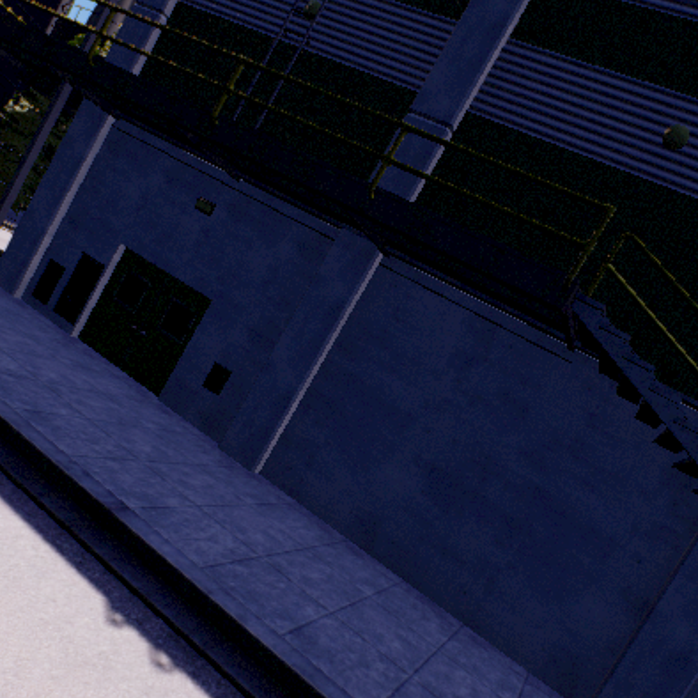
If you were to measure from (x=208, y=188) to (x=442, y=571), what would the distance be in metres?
9.42

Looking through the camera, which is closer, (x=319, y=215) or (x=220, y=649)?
(x=220, y=649)

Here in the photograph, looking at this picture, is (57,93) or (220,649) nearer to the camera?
(220,649)

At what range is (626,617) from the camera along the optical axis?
25.7 ft

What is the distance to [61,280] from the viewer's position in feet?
47.5

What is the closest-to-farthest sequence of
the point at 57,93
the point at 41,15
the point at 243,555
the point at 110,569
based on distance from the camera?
the point at 110,569, the point at 243,555, the point at 57,93, the point at 41,15

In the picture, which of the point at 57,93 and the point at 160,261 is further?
the point at 57,93

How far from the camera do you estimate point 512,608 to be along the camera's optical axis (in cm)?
855

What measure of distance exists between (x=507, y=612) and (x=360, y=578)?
8.24 feet

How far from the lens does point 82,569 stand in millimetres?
5789

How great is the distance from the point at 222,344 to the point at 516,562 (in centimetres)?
724

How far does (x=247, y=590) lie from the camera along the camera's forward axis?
6.41m

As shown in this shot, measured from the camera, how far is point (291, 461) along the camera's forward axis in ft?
35.6

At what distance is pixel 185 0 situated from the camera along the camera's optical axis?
584 inches

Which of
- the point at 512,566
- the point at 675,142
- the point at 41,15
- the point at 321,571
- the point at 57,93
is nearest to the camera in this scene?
the point at 321,571

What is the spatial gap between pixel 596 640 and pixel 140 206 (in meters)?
12.9

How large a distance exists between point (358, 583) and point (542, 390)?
14.3ft

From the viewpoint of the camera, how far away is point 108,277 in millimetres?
14092

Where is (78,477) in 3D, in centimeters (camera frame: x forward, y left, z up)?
(708, 321, -161)

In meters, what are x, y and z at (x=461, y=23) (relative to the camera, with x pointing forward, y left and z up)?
(11.34, -2.19, 5.93)

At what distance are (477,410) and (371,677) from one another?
16.3ft

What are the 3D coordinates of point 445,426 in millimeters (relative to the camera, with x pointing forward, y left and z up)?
(9775, -1736, -1415)

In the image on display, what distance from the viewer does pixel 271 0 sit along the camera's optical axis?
1372 cm
